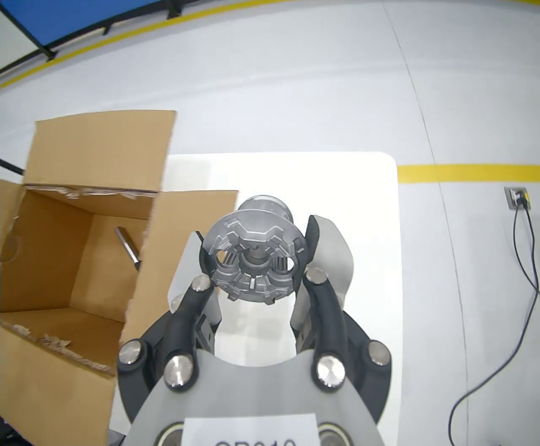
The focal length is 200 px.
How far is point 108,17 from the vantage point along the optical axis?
1630 mm

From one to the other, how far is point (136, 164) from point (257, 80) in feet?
4.40

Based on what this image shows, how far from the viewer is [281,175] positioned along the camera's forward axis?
1.413 ft

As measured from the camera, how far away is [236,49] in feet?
4.72

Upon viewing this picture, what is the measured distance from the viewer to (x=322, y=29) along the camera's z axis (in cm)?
137.6

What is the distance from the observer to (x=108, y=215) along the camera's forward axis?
1.534 ft

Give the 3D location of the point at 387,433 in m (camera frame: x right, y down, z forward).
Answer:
(0.190, 0.324, 0.285)

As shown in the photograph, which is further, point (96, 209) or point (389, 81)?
point (389, 81)

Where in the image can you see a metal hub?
[241, 237]

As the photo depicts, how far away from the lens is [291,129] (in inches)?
46.15

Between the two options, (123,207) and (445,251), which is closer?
(123,207)

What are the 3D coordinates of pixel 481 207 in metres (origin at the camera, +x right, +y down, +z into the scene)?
(1.013, -0.061, 0.882)

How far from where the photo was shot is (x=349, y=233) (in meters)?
0.38

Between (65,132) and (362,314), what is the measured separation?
0.59 metres

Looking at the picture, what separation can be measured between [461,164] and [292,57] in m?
1.21

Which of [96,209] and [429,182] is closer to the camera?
[96,209]

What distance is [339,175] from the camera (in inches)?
16.16

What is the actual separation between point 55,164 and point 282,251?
0.43 m
